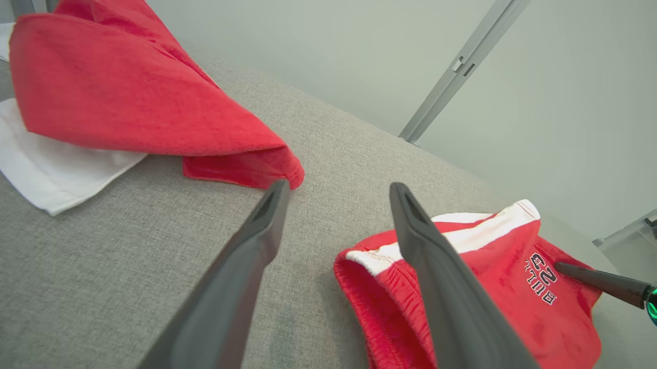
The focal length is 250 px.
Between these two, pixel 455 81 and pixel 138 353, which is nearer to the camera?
pixel 138 353

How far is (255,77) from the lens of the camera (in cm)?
35.0

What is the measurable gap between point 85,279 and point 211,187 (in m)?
0.087

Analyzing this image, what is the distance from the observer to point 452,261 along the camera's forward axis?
0.070m

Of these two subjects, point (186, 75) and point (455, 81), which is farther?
point (455, 81)

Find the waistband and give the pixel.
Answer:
(369,257)

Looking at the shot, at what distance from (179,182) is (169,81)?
6.9cm

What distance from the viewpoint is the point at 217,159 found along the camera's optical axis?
0.611 ft

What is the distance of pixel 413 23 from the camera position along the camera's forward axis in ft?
1.835

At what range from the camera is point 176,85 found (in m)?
0.158

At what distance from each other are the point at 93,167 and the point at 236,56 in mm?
584

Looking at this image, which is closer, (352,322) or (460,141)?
(352,322)

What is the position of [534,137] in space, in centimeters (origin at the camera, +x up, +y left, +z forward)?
(11.9, -59.9, 70.9)

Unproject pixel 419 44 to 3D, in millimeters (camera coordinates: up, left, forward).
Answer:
(316, -216, 585)

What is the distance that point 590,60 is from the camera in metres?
0.572

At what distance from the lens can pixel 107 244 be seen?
0.136 meters

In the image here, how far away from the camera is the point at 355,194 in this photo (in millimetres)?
249

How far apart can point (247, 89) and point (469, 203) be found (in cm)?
33.2
